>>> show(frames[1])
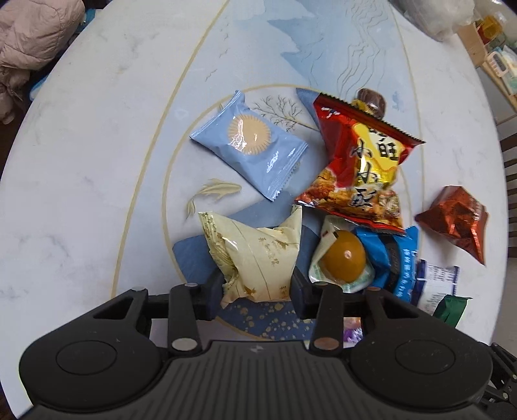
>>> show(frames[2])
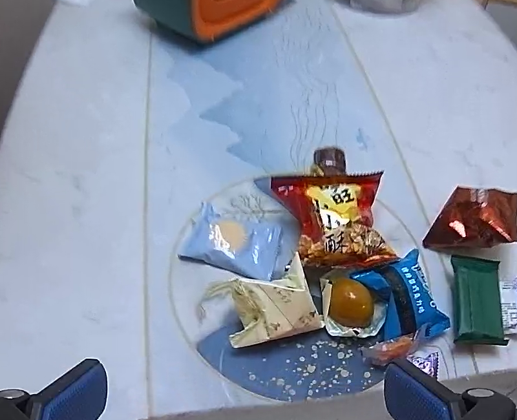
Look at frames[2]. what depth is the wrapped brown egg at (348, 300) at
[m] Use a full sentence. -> The wrapped brown egg at (348, 300) lies at roughly 0.404 meters from the camera.
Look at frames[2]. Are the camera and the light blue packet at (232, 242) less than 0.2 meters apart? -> No.
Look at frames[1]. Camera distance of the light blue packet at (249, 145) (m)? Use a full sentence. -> The range from the camera to the light blue packet at (249, 145) is 0.189 meters.
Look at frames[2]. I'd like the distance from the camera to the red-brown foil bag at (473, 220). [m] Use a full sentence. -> In camera coordinates, the red-brown foil bag at (473, 220) has a depth of 0.435 meters.
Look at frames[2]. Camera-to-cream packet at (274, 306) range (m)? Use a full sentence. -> The cream packet at (274, 306) sits 0.381 meters from the camera.
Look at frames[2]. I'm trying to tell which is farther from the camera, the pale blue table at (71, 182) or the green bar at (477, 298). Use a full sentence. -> Comparing how far the pale blue table at (71, 182) and the green bar at (477, 298) are from the camera, the farther is the pale blue table.
